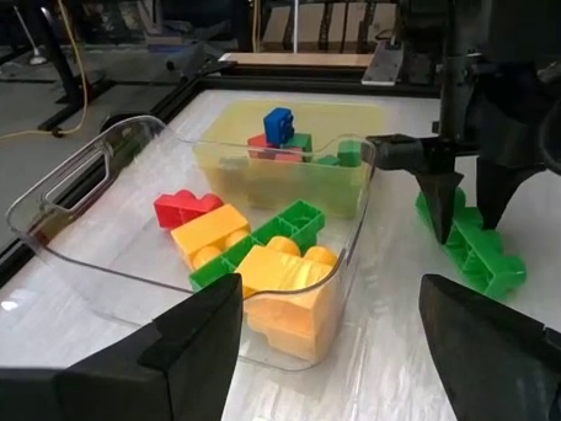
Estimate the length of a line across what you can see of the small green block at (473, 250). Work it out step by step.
Physical size ≈ 4.2 cm
Edges: (457, 265), (496, 231)
Size in pixels = √((496 − 457)² + (265 − 231)²) = 52 px
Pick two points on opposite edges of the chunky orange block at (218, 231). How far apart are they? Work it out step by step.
Physical size ≈ 6.5 cm
Edges: (181, 251), (244, 218)
Size in pixels = √((244 − 181)² + (251 − 218)²) = 71 px
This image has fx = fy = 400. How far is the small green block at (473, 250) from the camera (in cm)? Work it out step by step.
Distance from the camera = focal length × physical size / size in pixels = 400 × 4.2 / 52 = 32.3 cm
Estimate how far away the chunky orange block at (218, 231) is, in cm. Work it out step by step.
Distance from the camera = focal length × physical size / size in pixels = 400 × 6.5 / 71 = 36.6 cm
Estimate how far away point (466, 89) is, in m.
0.293
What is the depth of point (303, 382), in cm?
29.0
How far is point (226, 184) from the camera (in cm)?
43.0
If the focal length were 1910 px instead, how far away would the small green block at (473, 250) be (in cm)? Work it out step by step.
Distance from the camera = focal length × physical size / size in pixels = 1910 × 4.2 / 52 = 154.3 cm
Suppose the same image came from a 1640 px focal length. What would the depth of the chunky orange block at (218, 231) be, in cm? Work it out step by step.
Distance from the camera = focal length × physical size / size in pixels = 1640 × 6.5 / 71 = 150.1 cm
